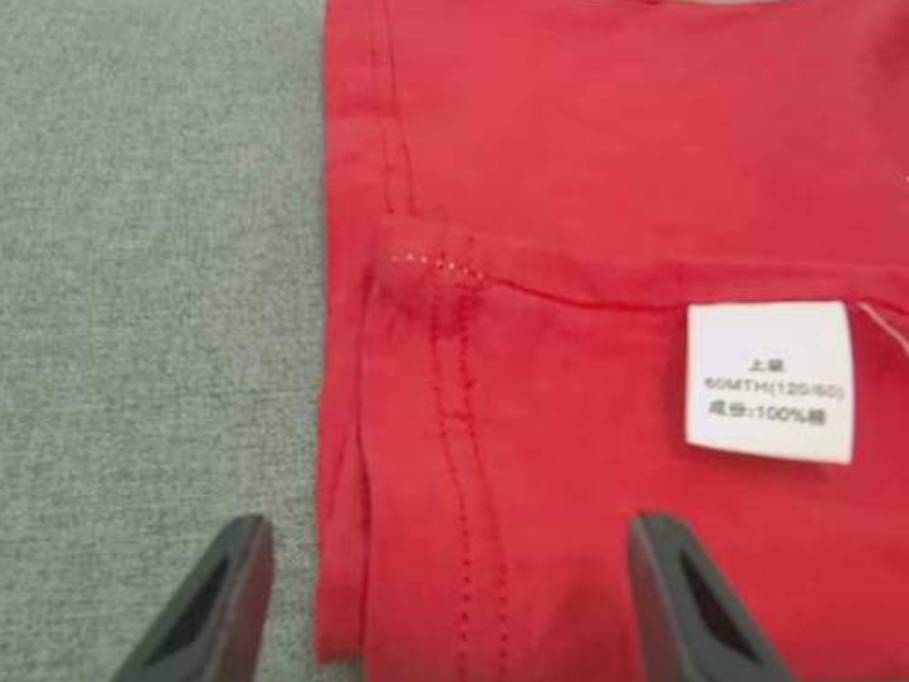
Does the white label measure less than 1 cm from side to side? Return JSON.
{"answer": false}

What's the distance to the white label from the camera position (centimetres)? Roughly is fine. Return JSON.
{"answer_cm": 14}

